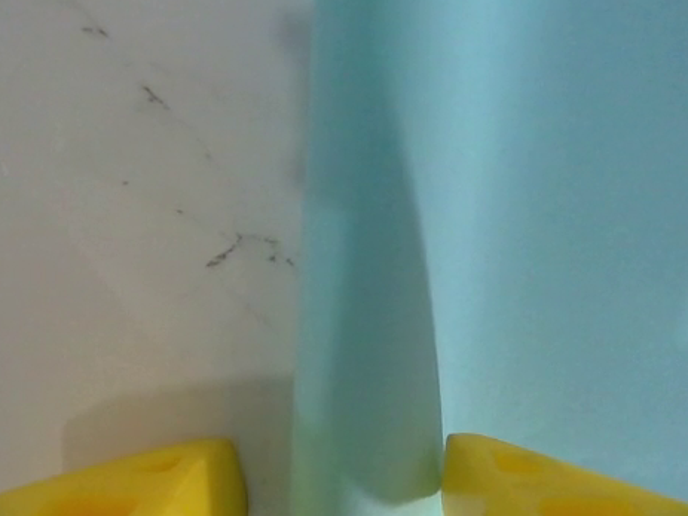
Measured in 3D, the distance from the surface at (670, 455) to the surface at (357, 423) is 6.5 cm.
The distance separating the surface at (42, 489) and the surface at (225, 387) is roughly 2.7 cm.
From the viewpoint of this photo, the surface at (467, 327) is 9.2 cm away.
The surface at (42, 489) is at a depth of 6.8 cm.
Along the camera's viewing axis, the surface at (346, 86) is 8.1 cm out.
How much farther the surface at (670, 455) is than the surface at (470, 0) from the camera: 2.7 cm.
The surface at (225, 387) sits 8.6 cm from the camera.
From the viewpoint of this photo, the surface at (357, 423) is 9.1 cm away.
